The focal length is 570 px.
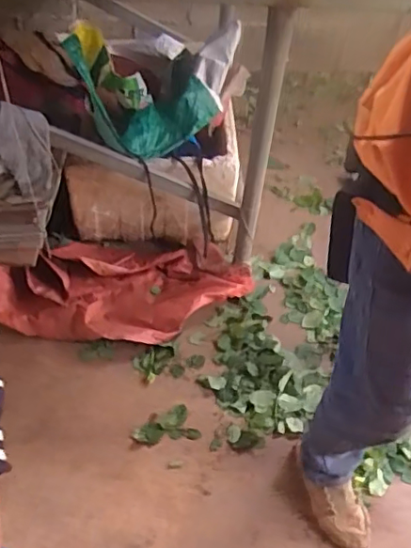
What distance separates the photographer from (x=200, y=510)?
1.23 metres

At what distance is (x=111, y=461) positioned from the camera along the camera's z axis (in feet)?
4.24

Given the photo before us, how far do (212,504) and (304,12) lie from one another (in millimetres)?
2164

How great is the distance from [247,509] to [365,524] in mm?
250

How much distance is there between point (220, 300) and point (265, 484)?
487mm

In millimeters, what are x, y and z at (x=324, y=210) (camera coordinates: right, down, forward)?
(390, -208, 1864)

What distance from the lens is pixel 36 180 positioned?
1.36m

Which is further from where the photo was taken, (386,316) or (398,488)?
(398,488)

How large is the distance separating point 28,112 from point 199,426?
2.690 feet

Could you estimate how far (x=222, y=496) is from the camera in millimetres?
1254

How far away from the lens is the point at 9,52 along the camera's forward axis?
5.256ft

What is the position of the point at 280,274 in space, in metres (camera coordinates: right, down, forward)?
(0.223, 0.001, 1.689)

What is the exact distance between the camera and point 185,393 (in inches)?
55.74

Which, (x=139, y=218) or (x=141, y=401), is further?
(x=139, y=218)

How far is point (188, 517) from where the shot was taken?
4.006ft

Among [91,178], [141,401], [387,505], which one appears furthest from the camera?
[91,178]

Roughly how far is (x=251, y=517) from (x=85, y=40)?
3.861 ft

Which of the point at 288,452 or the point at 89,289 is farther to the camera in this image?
the point at 89,289

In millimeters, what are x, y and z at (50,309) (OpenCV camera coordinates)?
(-411, 96, 1524)

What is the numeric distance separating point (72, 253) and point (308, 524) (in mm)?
944

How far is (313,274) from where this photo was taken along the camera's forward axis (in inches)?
67.05

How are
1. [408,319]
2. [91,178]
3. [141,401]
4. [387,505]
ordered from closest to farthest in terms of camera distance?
[408,319] → [387,505] → [141,401] → [91,178]

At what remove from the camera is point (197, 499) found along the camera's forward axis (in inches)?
49.10
